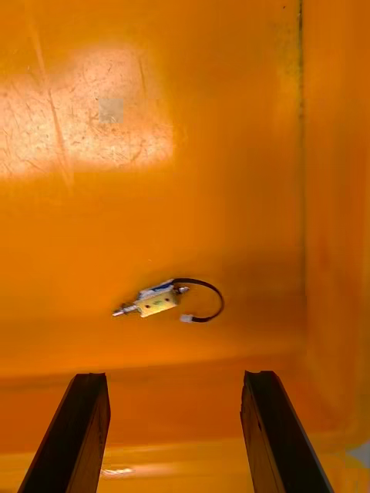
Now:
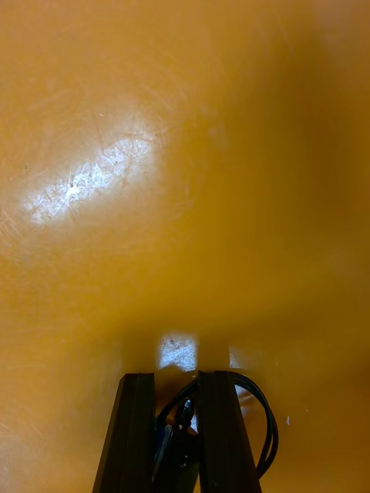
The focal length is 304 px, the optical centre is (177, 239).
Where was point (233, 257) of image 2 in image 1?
[184, 232]
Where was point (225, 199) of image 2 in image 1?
[189, 208]
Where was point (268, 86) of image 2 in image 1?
[221, 173]
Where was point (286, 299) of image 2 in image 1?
[198, 257]
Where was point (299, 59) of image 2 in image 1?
[235, 169]
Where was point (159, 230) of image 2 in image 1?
[159, 209]
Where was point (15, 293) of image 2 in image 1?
[88, 211]
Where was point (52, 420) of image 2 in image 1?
[76, 274]
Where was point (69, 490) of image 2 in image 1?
[68, 311]
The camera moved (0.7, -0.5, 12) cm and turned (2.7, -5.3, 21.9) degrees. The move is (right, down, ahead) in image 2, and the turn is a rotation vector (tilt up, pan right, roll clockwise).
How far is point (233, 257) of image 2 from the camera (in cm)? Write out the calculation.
Same point in image 1: (184, 232)
Lens distortion: small
With the camera's turn undone = (184, 232) rotated by (-2.7, 5.3, -21.9) degrees = (211, 239)
Parallax in x = 211 - 233 = -22 px
Pixels from centre = 211 - 177 = 34 px
Depth = (focal length · move right - pixels from centre · move ahead) / parallax = (304 · 0.7 - 34 · 12) / (-22) = (212.8 - 408) / (-22) = -195.2 / (-22) = 8.9 cm
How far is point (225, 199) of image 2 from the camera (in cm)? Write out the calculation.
Same point in image 1: (189, 208)
Lens distortion: small
With the camera's turn undone = (189, 208) rotated by (-2.7, 5.3, -21.9) degrees = (207, 214)
Parallax in x = 207 - 225 = -18 px
Pixels from centre = 207 - 177 = 30 px
Depth = (focal length · move right - pixels from centre · move ahead) / parallax = (304 · 0.7 - 30 · 12) / (-18) = (212.8 - 360) / (-18) = -147.2 / (-18) = 8.2 cm
